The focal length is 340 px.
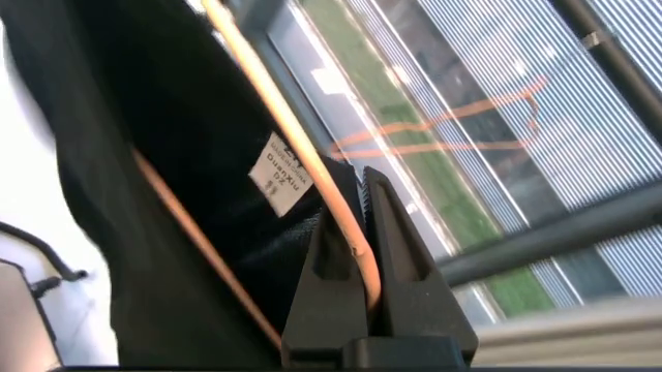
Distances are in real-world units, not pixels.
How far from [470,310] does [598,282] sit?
469 mm

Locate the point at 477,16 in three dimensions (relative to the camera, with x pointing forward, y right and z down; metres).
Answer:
(1.133, 0.503, -0.588)

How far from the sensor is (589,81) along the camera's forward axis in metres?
1.009

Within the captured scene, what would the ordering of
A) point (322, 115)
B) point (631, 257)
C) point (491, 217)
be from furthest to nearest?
point (322, 115) → point (491, 217) → point (631, 257)

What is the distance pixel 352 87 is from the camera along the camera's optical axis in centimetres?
152.5

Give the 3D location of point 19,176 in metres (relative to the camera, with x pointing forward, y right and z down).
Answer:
(0.970, -0.926, -0.032)

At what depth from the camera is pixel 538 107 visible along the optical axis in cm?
108.7

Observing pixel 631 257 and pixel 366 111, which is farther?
pixel 366 111

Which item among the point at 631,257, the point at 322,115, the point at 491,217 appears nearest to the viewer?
the point at 631,257

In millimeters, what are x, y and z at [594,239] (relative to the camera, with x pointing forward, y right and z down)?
(1055, 843, 167)

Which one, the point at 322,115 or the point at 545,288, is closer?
the point at 545,288

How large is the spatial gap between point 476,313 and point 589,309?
1.497ft

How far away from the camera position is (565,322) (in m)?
1.023

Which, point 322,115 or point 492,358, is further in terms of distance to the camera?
point 322,115

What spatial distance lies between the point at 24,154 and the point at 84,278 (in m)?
0.427

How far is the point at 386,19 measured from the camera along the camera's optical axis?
1330mm

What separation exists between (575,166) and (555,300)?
19.69 inches

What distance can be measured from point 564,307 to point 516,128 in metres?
0.615

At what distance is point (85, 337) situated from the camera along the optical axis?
90.6 centimetres

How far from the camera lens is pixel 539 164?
1.167 metres

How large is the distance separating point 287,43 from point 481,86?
3.209 ft

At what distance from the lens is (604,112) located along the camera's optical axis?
3.384ft

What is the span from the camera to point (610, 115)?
3.358ft
